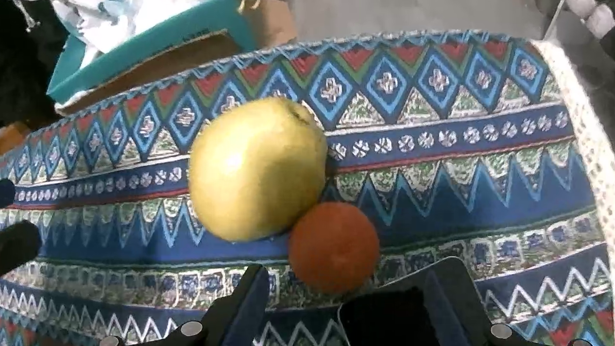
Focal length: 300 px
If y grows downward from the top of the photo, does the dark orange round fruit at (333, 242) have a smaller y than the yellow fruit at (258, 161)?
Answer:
No
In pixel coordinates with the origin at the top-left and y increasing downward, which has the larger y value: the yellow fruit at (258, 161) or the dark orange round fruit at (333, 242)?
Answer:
The dark orange round fruit
